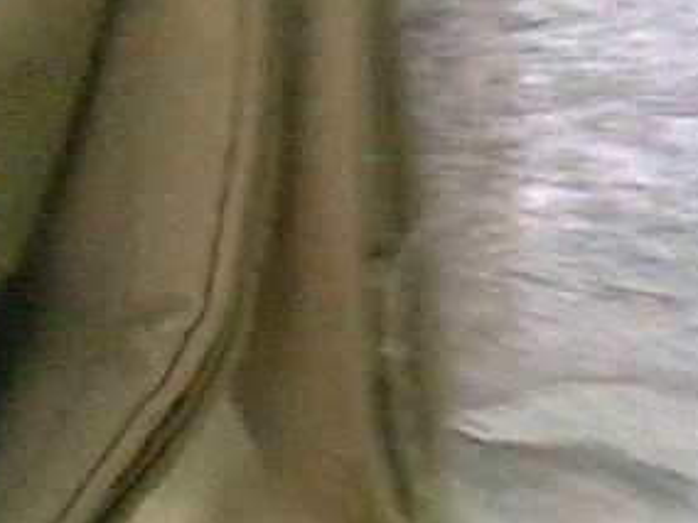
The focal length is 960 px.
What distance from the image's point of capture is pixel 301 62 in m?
0.086

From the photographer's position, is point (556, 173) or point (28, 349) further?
point (28, 349)

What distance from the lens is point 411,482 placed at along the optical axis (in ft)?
0.316

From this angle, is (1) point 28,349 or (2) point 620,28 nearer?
(2) point 620,28

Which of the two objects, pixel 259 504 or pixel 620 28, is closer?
pixel 620 28

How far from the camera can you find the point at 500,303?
0.088m

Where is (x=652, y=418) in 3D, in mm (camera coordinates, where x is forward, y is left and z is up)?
(83, -26, -14)

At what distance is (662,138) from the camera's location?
3.03 inches

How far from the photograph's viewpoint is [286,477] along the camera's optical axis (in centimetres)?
9.7

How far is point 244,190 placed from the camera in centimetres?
8.6

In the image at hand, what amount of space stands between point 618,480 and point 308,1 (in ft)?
0.167

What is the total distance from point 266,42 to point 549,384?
40mm

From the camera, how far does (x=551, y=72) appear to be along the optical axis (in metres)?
0.080

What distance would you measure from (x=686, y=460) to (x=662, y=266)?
0.057ft

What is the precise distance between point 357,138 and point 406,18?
0.45 inches

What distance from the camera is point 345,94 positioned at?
8.5 cm

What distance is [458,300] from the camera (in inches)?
3.52

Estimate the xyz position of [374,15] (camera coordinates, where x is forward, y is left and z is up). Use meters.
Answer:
(0.086, -0.002, 0.022)

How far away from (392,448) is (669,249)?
0.110 ft

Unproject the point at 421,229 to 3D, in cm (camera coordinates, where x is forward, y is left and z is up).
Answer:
(8.9, -0.7, 0.3)
